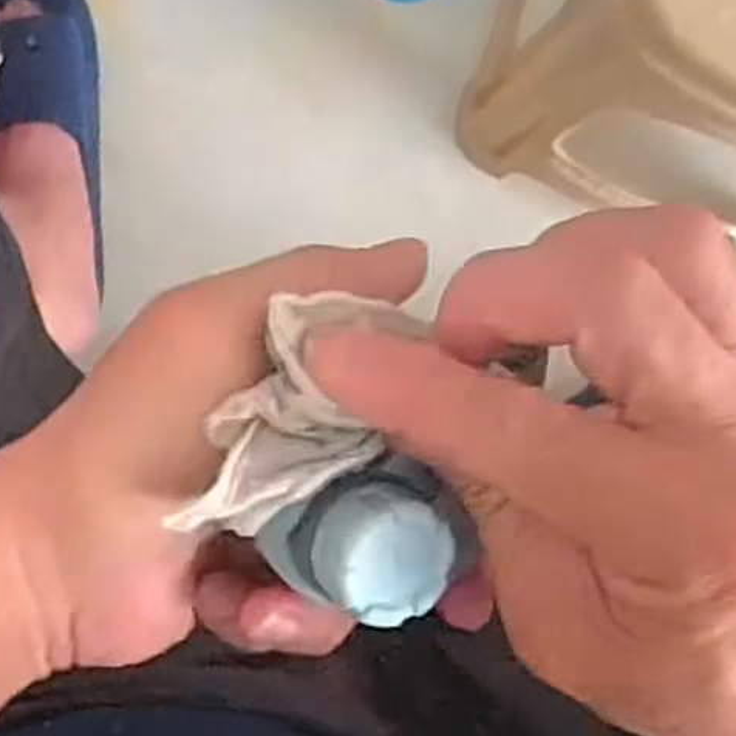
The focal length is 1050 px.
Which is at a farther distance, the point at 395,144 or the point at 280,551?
the point at 395,144

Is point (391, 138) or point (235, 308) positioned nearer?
point (235, 308)

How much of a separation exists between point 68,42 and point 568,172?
379 millimetres

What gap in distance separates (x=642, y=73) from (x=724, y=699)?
17.74 inches

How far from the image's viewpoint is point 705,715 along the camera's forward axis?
241 mm

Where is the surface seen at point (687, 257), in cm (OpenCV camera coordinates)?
(7.3, -2.5, 23.8)

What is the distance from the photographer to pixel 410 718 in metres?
0.405

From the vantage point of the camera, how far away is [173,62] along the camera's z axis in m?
0.823

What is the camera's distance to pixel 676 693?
23.8 cm

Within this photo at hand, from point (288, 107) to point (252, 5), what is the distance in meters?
0.082

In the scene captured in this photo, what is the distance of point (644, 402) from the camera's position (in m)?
0.227

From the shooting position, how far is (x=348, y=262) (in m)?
0.272

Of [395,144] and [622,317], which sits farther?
[395,144]

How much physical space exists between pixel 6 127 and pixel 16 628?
0.531 metres

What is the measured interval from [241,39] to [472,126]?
0.194 meters

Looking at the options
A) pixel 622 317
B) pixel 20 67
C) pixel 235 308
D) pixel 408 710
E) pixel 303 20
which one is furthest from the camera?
pixel 303 20

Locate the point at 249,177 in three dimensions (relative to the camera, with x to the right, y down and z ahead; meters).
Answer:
(-0.094, -0.152, 0.838)

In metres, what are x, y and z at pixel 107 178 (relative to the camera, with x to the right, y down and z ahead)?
(-0.203, -0.148, 0.825)

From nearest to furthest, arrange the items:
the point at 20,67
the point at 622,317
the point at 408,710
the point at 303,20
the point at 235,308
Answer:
1. the point at 622,317
2. the point at 235,308
3. the point at 408,710
4. the point at 20,67
5. the point at 303,20

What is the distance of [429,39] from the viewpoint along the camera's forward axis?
83.2cm

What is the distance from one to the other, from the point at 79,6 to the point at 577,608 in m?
0.683

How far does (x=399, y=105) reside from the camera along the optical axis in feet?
2.752

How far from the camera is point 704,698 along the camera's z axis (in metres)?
0.238
